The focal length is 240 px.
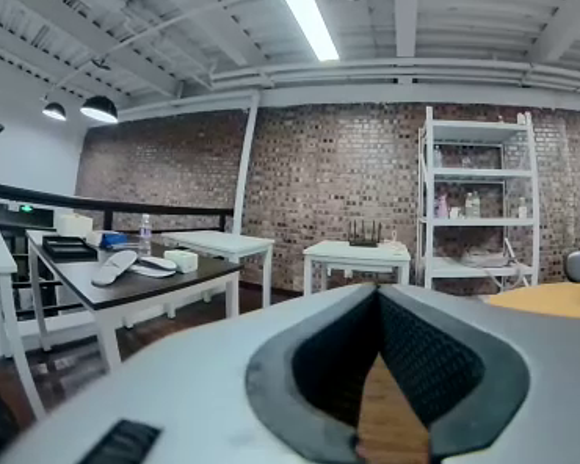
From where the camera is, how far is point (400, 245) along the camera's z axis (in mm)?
1920

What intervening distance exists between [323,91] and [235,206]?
1817 mm

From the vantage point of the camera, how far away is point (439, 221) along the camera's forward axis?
1.64 meters

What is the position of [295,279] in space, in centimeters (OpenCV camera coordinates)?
(5.5, 56.9, 295.5)

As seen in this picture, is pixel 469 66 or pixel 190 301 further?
pixel 190 301

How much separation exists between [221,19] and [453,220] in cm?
293.7

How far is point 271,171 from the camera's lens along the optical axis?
9.823 ft

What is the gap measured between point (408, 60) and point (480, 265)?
209.2 cm

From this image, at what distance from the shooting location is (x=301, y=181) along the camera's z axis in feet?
9.29

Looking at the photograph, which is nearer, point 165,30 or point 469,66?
point 469,66

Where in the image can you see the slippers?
(113, 270)

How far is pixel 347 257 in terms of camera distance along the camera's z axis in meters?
1.78

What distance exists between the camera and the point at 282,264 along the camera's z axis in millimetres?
3007

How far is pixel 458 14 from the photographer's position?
1173mm

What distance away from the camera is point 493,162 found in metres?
1.85

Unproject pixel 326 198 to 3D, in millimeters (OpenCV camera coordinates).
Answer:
(414, -381, 2717)

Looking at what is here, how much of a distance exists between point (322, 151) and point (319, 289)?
1626 millimetres
